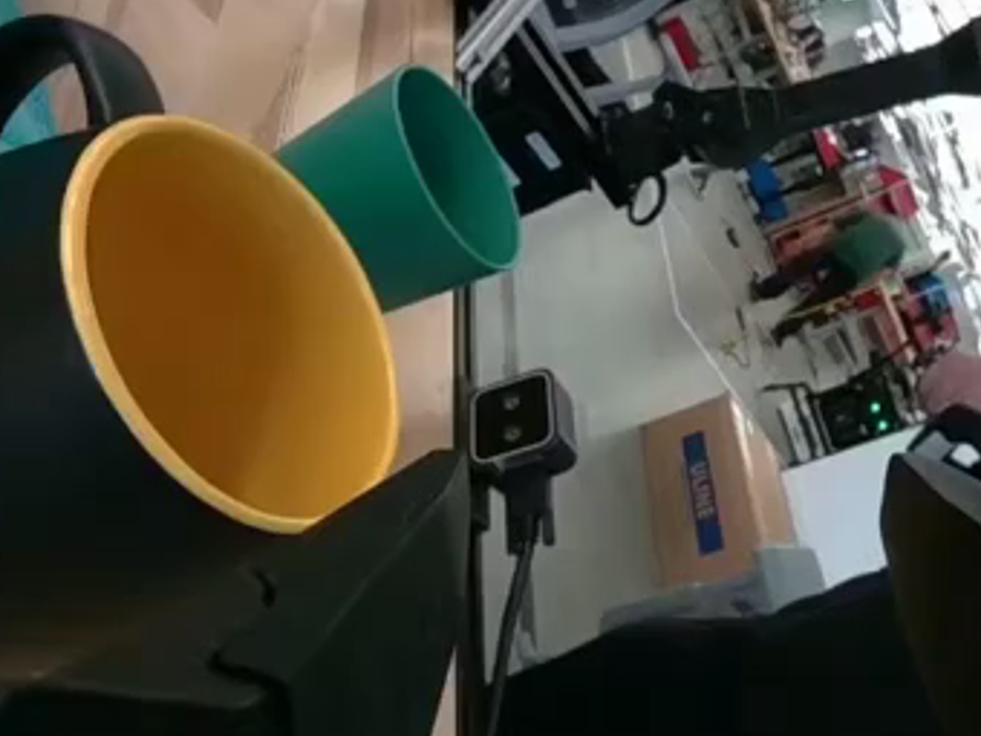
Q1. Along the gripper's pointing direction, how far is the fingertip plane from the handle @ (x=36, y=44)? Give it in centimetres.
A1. Close to 12.1 centimetres.

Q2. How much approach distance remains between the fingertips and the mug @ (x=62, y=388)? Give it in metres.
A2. Looks like 0.040 metres.

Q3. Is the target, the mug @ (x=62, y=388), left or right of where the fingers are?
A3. The answer is left.

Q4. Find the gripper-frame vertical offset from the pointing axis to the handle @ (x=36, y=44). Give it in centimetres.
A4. The gripper should go 4.6 centimetres up.

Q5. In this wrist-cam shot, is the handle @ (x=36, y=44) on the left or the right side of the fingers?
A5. Hmm, left.

